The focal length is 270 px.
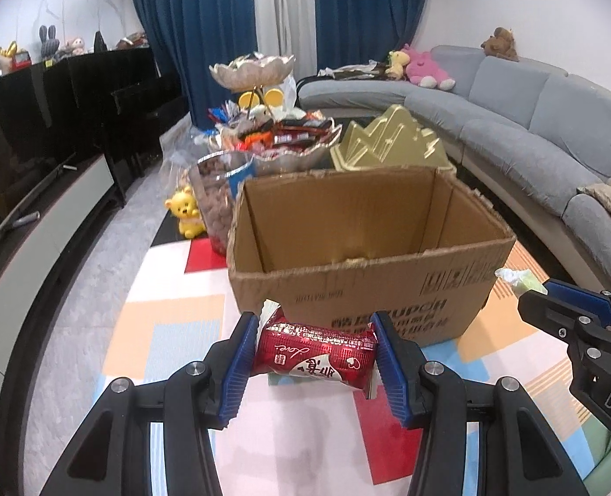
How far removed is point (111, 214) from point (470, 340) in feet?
6.081

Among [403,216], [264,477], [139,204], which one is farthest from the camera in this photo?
[139,204]

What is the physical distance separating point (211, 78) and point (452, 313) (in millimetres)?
2606

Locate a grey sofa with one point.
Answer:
(556, 126)

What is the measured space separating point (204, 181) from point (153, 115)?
1.707 m

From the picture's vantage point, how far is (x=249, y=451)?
199 mm

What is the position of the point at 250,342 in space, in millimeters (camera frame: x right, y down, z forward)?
(-21, 36, 97)

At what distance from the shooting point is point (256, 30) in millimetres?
1794

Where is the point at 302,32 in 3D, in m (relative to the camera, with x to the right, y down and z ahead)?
(-0.051, -1.978, 1.893)

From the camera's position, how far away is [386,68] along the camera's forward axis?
6.156 ft

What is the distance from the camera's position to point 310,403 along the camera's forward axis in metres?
0.236

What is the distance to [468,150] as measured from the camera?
109.8 cm

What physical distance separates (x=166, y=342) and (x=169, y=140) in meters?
0.367

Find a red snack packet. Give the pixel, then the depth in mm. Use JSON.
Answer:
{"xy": [315, 352], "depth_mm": 96}

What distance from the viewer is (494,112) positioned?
4.332 ft

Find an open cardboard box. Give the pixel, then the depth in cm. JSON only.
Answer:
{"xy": [361, 283], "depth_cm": 17.5}

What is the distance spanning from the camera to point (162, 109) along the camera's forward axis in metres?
1.583

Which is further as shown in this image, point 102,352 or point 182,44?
point 182,44

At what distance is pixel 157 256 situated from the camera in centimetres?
42.2

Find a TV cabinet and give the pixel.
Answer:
(32, 236)
